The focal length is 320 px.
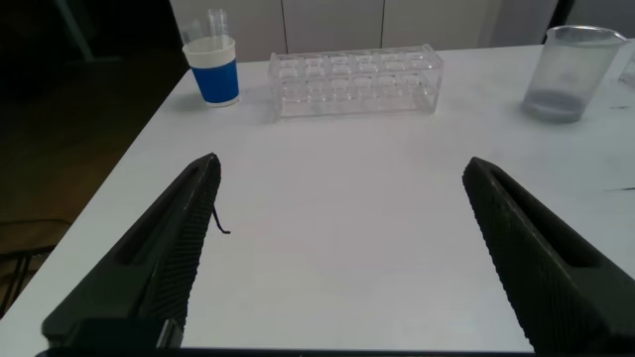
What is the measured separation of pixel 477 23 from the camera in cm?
104.7

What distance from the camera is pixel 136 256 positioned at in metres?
0.075

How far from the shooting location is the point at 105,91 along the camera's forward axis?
2.387 meters

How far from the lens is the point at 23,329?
25.5cm

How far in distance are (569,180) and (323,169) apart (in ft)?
0.882

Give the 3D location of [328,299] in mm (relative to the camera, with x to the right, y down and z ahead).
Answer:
(14, 100, 260)

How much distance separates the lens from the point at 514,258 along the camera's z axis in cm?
8.9

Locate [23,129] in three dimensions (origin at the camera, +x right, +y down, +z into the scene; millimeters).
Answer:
(-1860, -309, 2046)

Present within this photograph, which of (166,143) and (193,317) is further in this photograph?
(166,143)

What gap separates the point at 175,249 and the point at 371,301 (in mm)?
211

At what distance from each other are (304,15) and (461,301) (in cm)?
126.8

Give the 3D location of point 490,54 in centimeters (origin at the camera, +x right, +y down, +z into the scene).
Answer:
(34.8, -24.0, 61.9)

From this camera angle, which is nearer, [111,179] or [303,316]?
[303,316]

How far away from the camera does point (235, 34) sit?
1.249 m

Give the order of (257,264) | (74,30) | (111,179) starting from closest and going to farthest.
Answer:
1. (257,264)
2. (111,179)
3. (74,30)

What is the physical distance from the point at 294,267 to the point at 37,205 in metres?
1.781

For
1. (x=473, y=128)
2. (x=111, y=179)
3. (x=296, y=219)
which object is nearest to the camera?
(x=296, y=219)

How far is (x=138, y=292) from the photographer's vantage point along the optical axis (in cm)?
6.6

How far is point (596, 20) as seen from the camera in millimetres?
1418

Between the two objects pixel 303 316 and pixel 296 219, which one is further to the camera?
pixel 296 219

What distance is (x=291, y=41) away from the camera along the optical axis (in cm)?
133.3

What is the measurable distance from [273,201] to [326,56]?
252 mm

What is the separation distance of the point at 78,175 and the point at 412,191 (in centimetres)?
186.9
